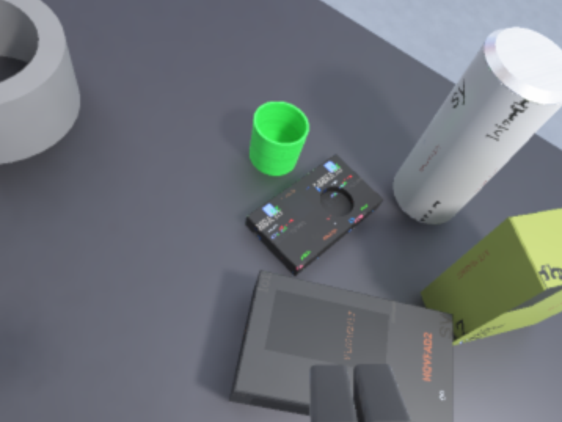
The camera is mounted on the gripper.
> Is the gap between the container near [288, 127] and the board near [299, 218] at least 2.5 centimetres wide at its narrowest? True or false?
false
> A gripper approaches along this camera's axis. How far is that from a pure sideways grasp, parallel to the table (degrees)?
~58 degrees
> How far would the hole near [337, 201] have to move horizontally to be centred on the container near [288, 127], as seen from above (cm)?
~5.9 centimetres
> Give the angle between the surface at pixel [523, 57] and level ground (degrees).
~0 degrees
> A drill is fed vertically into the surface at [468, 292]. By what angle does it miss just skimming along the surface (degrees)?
~0 degrees
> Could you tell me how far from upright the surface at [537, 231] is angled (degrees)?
~90 degrees
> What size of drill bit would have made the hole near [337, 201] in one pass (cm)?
~2.4 centimetres
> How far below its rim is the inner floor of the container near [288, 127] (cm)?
~2.7 centimetres
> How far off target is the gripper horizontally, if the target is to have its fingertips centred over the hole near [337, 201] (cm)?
~16.5 centimetres
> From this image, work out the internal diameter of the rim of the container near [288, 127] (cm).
~3.4 centimetres
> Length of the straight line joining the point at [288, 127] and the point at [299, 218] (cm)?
~7.2 centimetres
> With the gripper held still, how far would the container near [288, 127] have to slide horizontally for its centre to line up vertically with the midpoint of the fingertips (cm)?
~19.8 centimetres
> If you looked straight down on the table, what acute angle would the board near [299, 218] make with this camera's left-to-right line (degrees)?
~43 degrees
